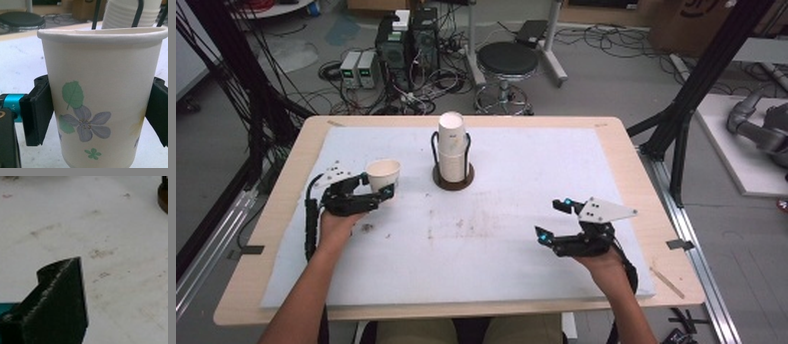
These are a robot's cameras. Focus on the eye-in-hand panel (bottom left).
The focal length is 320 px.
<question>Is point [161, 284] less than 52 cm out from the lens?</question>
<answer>yes</answer>
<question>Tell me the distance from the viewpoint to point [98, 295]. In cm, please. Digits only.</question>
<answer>25.3</answer>
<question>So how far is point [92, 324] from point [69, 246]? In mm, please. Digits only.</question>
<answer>102</answer>
